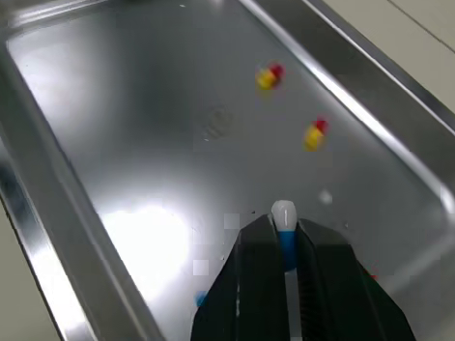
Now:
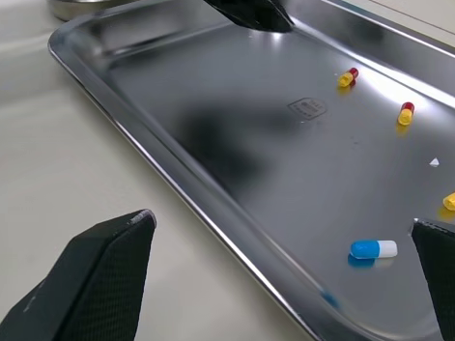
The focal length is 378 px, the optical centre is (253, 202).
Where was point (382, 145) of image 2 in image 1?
[278, 171]
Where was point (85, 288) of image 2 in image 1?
on the gripper
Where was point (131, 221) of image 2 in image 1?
on the gripper
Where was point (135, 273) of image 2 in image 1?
on the gripper
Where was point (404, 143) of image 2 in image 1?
[303, 171]
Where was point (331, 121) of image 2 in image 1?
[235, 134]
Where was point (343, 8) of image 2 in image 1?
out of view
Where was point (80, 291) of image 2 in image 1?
on the gripper
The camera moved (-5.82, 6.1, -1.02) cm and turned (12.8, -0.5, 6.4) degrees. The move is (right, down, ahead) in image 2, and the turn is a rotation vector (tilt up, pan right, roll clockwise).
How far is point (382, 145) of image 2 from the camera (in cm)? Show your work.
Match in image 1: (278, 171)
Lens distortion: small
With the camera's turn undone = (278, 171) rotated by (-12.8, 0.5, -6.4) degrees = (283, 253)
Shift in y = 253 - 145 = 108 px
Pixels from centre = 253 - 202 = 51 px
Depth = (focal length × move down - pixels from centre × move ahead) / shift = (378 × 6.1 - 51 × (-1.02)) / 108 = (2305.8 - (-52.02)) / 108 = 2357.82 / 108 = 21.8 cm
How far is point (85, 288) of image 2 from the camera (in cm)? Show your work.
Match in image 1: it moves with the camera, so can't triangulate
Depth ≈ 6.4 cm
